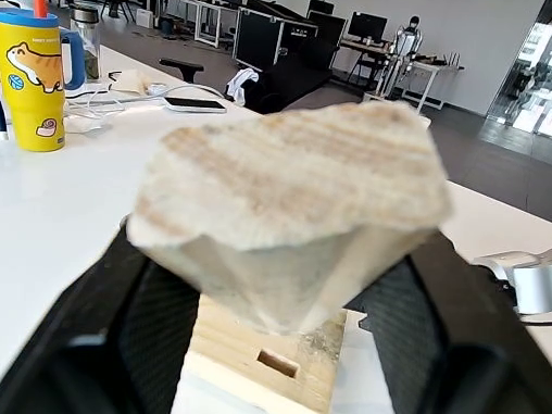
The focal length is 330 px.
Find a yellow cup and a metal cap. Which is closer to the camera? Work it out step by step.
Yellow cup: pixel (28, 39), depth ~ 46.9 cm
Metal cap: pixel (85, 14), depth ~ 82.9 cm
Compare the depths: 46.9 < 82.9
Answer: yellow cup
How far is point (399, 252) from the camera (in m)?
0.06
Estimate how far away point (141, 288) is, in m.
0.06
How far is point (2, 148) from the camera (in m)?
0.53
